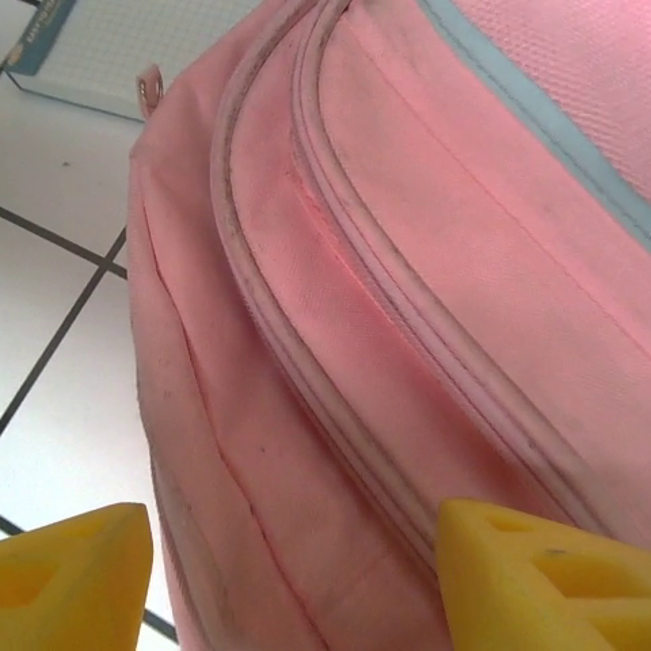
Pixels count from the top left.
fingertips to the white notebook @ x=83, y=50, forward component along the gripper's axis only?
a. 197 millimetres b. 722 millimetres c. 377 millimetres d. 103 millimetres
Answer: a.
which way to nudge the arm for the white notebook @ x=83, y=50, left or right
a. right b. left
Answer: b.
